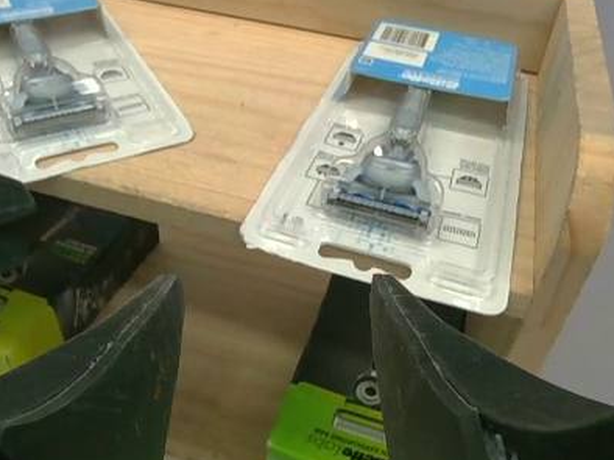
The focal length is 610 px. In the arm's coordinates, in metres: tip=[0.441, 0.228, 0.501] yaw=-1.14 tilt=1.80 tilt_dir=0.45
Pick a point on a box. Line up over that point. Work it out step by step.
Box: pixel (329, 459)
Spot straight below the gripper: (267, 415)
Gap right in the picture ~ 0.038 m
Gap up in the picture ~ 0.084 m (as if seen from straight overhead; perspective puts the point's pixel below the landing spot)
Picture right, in the arm's axes = (cos(yaw), sin(yaw)) = (cos(-1.14), sin(-1.14)) = (0.418, -0.909)
Picture up, in the arm's axes = (-sin(yaw), cos(yaw)) = (0.909, 0.418)
Move = gap right * picture right + gap up * picture up = 0.038 * (0.418, -0.909) + 0.084 * (0.909, 0.418) = (0.092, 0.001) m
Target = tip + move = (0.441, 0.228) + (0.092, 0.001) = (0.533, 0.229) m
Distance to move = sqrt(0.092**2 + 0.001**2) = 0.092 m
Lined up before moving (within 0.02 m)? 0.092 >= 0.02, so no
